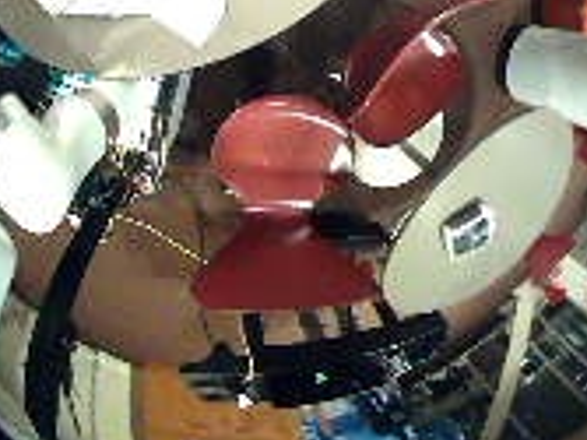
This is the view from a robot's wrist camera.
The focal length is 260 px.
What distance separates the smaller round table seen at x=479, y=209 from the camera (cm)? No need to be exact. 66 cm
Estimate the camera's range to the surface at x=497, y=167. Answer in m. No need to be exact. 0.62 m
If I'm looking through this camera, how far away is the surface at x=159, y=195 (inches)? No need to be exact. 54 in
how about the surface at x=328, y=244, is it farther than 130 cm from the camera No
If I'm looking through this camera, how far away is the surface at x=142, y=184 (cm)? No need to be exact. 92 cm
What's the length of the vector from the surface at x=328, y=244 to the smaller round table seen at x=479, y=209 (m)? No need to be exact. 0.51 m
